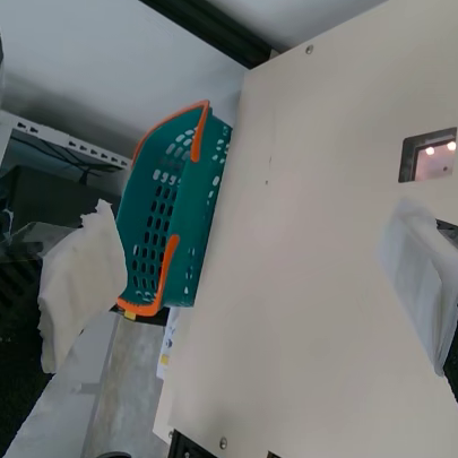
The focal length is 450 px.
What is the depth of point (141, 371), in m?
2.305
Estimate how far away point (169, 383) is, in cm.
72.4
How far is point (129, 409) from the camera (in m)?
2.313
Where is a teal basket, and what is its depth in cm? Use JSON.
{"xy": [158, 182], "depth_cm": 94.2}
